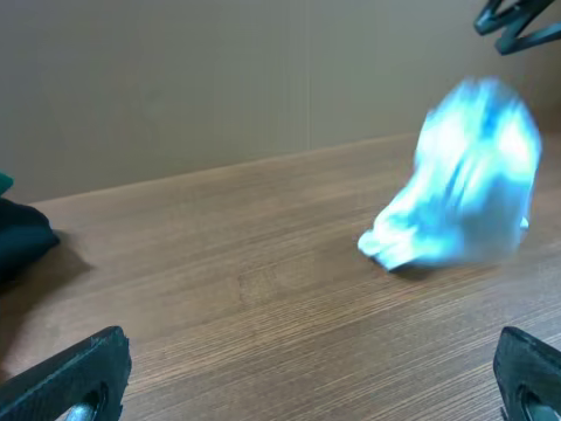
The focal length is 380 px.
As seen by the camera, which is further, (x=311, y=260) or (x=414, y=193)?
(x=311, y=260)

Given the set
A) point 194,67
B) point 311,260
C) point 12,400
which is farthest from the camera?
point 194,67

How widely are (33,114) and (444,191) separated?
51.0 centimetres

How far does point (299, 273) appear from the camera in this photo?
1.273 ft

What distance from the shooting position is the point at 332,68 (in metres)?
0.597

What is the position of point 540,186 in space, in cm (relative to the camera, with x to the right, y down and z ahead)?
(36.3, -3.4, 49.5)

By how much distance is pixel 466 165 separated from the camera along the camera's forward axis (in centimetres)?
28.4

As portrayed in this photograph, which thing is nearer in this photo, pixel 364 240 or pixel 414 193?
pixel 414 193

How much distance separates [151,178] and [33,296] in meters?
0.250

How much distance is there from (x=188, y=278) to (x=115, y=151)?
0.884 feet

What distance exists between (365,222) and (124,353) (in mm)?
385

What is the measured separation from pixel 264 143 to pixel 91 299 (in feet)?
1.147

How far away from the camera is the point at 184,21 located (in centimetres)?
50.9

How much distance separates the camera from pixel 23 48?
0.477 meters

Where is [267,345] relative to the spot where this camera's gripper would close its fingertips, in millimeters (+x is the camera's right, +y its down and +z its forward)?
(-18, 77, 219)

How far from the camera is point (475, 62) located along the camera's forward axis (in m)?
0.670

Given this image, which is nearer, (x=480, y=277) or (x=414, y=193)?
(x=414, y=193)

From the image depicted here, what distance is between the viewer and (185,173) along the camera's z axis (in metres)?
0.612

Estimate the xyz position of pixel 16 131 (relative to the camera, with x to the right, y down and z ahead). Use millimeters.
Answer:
(-338, -102, 518)

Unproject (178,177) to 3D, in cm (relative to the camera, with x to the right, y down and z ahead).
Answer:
(-15.7, -5.2, 60.6)

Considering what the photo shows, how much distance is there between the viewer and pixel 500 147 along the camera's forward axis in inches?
10.87

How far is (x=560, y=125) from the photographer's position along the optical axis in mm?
686

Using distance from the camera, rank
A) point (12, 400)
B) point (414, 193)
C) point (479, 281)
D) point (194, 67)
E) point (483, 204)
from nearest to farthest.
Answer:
point (12, 400), point (483, 204), point (414, 193), point (479, 281), point (194, 67)

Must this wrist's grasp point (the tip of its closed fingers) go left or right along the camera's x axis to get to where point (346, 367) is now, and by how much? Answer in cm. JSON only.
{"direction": "right", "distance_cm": 4.3}

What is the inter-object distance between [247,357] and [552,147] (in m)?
0.613

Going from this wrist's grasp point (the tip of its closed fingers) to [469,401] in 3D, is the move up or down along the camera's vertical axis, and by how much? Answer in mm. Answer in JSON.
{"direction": "down", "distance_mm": 101}

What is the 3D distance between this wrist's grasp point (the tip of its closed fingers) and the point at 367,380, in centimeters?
21.2
